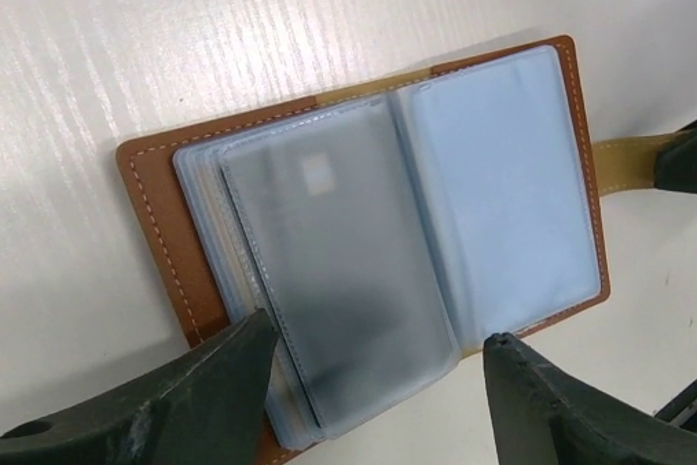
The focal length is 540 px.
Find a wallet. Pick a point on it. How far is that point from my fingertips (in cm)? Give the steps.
Where the fingertips would meet: pixel (372, 345), depth ≈ 14.9 cm
Wallet: pixel (408, 216), depth ≈ 17.1 cm
Forward = object depth - fingertip depth = 17.1 - 14.9 = 2.2 cm
Right of the fingertips ≈ 1.1 cm
Down from the fingertips ≈ -3.8 cm
Distance = √(forward² + right² + down²) = √(2.2² + 1.1² + (-3.8)²) = 4.5 cm
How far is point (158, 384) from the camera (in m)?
0.102
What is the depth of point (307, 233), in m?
0.155
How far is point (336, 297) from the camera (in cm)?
16.2
